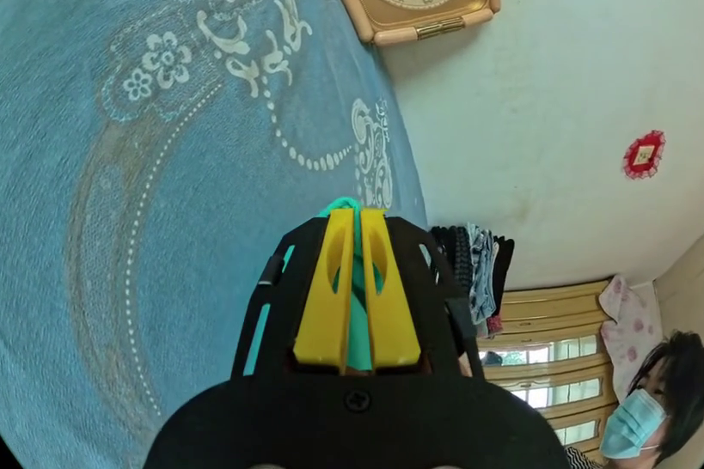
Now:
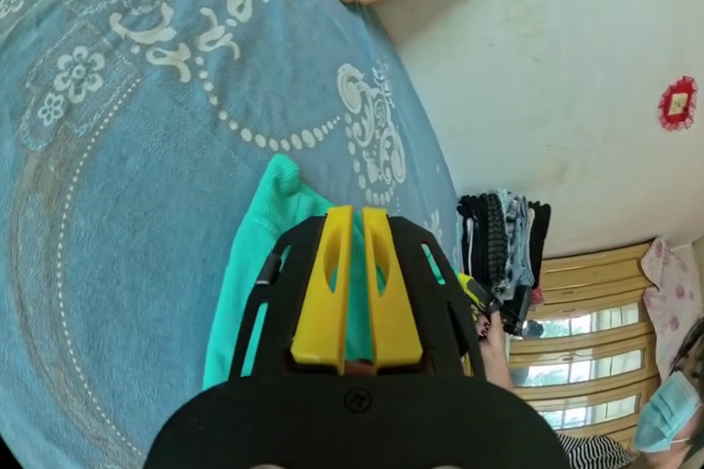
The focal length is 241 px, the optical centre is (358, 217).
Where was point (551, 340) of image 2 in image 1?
[509, 368]
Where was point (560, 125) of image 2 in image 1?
[529, 170]
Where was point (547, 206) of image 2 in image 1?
[511, 241]
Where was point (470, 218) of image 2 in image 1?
[440, 247]
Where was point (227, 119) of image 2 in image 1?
[280, 137]
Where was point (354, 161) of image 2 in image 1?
[358, 185]
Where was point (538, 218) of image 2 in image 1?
[502, 251]
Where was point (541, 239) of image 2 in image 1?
[504, 270]
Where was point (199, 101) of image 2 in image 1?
[264, 117]
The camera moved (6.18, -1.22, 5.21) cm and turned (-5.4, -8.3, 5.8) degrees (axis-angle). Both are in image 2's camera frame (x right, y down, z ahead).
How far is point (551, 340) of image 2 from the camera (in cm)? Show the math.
Match in image 1: (509, 368)
Lens distortion: too large to triangulate
Estimated depth: about 156.3 cm
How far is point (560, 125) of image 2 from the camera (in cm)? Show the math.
Match in image 1: (529, 170)
Lens distortion: too large to triangulate
Estimated depth: about 75.8 cm
